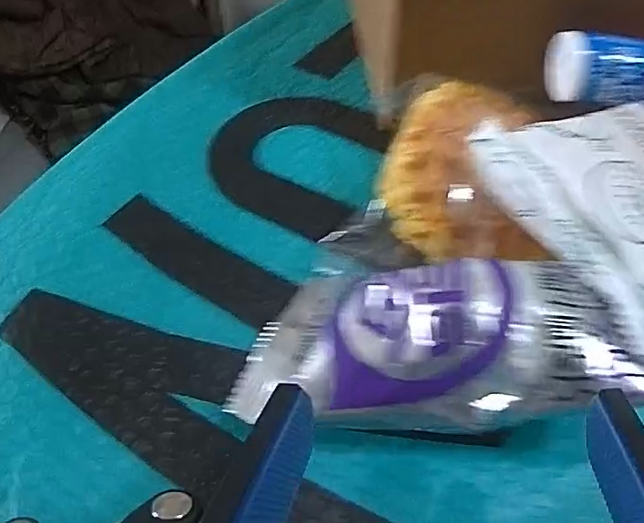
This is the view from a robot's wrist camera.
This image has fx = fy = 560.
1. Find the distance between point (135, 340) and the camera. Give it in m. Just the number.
0.187
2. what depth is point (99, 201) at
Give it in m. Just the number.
0.225
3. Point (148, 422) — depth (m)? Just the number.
0.169
